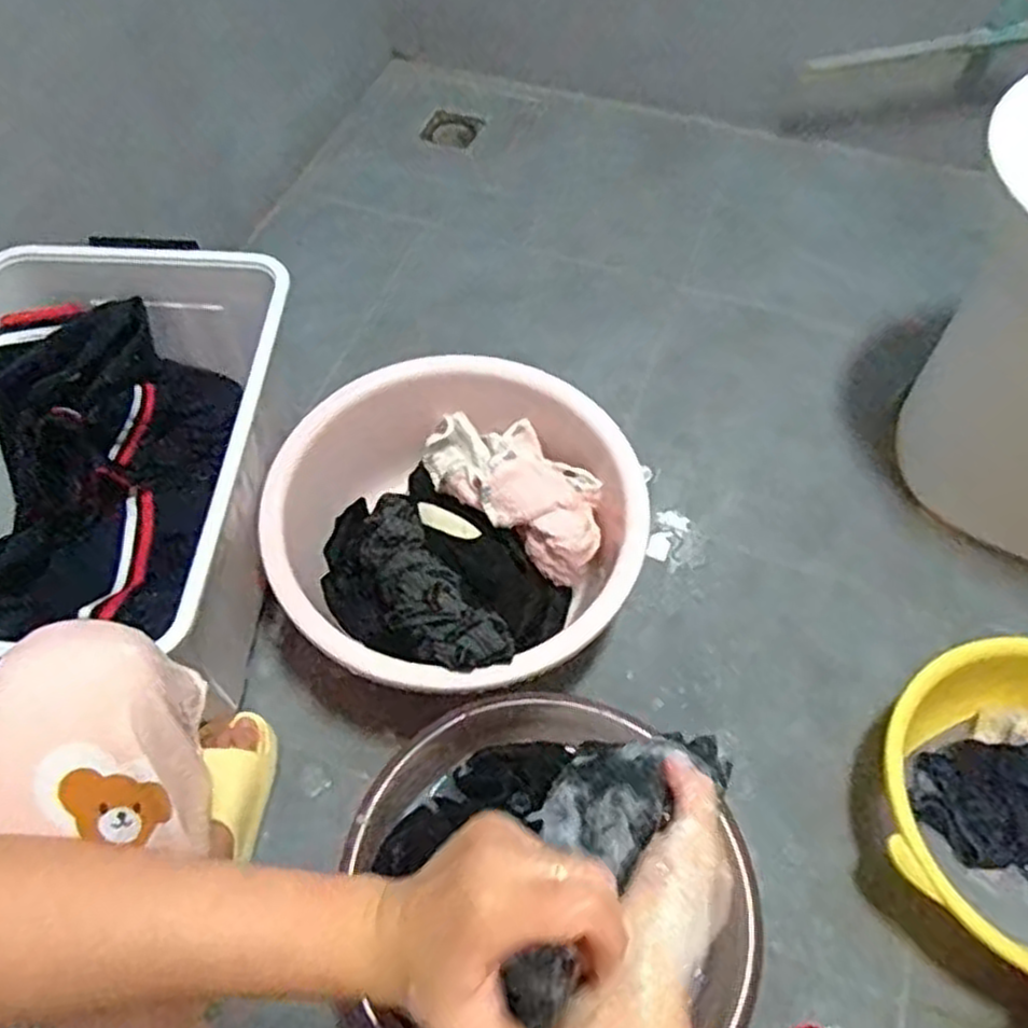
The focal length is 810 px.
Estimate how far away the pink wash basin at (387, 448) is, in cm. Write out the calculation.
Endpoints: (256, 526), (650, 526)
True size: about 42.7 cm
Size in the image = 650 - 256 = 394 px
Depth = focal length * true size / size in the image = 810 * 42.7 / 394 = 87.8 cm
